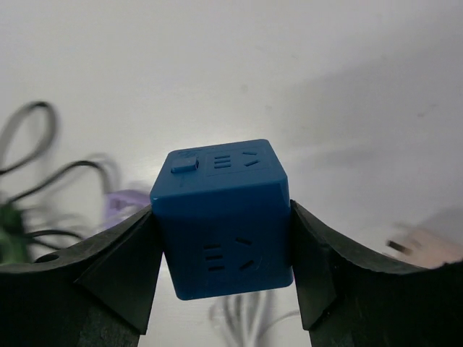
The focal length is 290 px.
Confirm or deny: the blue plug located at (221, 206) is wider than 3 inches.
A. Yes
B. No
B. No
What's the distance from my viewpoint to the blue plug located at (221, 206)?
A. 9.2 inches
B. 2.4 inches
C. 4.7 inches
C. 4.7 inches
